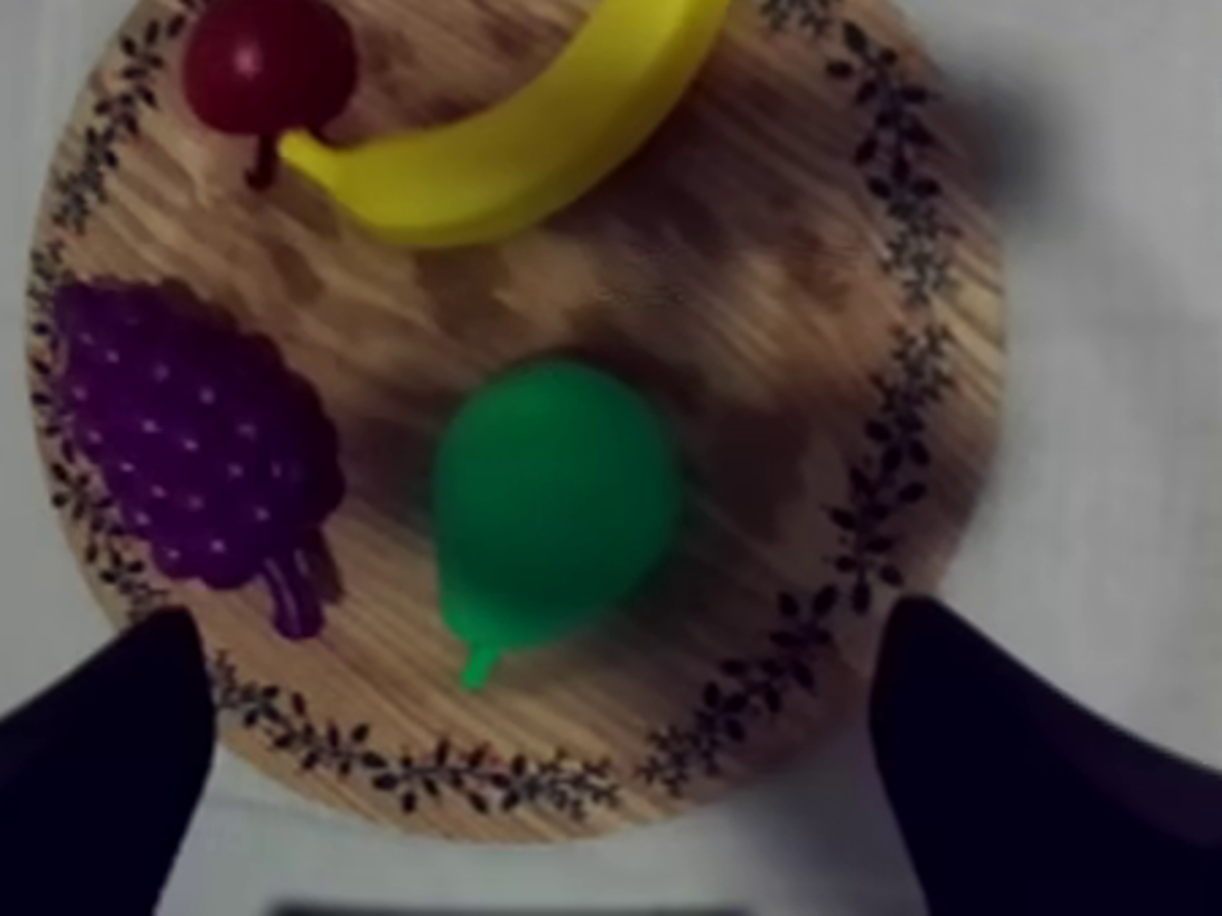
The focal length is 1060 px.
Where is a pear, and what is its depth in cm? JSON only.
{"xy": [556, 500], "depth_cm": 24.4}
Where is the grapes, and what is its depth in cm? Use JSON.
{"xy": [185, 440], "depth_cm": 26.9}
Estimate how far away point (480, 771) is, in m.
0.30
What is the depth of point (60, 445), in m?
0.33
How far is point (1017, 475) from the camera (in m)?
0.27
